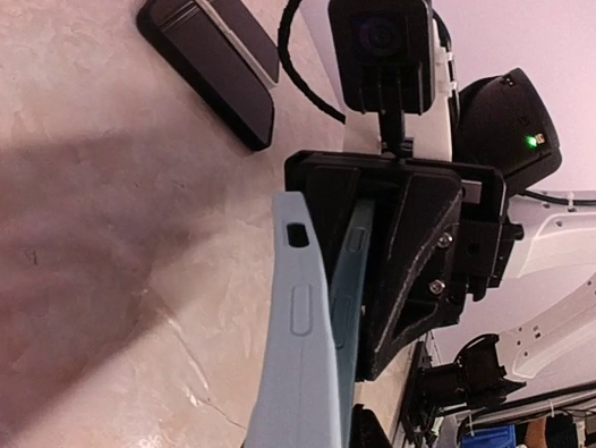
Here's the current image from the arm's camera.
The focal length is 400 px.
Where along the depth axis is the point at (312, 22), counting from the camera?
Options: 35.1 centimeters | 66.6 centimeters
66.6 centimeters
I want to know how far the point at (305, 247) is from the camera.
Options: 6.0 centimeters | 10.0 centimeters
10.0 centimeters
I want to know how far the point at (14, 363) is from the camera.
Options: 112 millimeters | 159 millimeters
112 millimeters
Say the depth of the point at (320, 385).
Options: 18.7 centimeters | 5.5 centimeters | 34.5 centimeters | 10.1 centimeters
5.5 centimeters
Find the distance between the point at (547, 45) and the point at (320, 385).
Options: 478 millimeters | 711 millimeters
711 millimeters
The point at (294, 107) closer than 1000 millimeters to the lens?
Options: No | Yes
Yes
